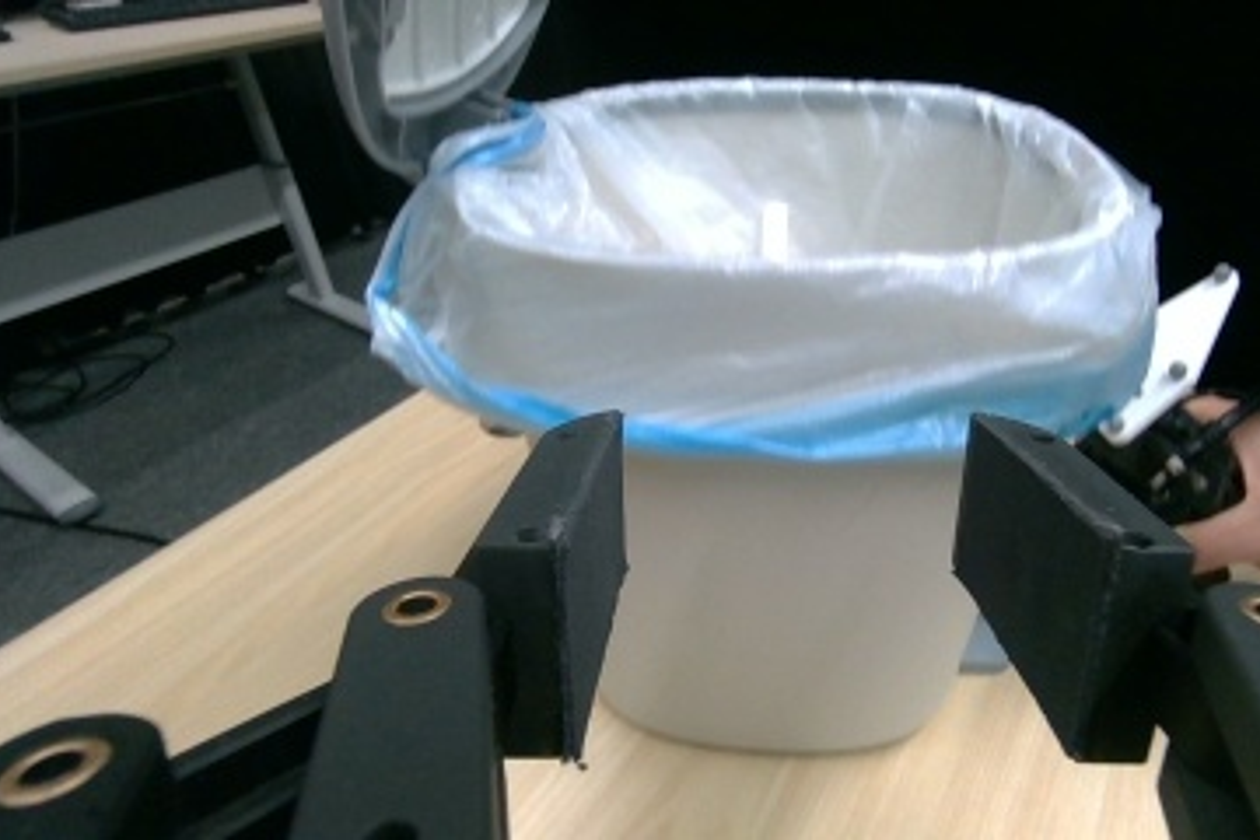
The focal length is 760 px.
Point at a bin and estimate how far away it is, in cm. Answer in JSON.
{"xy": [803, 267], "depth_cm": 18.5}
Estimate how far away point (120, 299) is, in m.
1.972
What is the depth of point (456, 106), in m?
0.243
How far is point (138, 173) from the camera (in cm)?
167.2
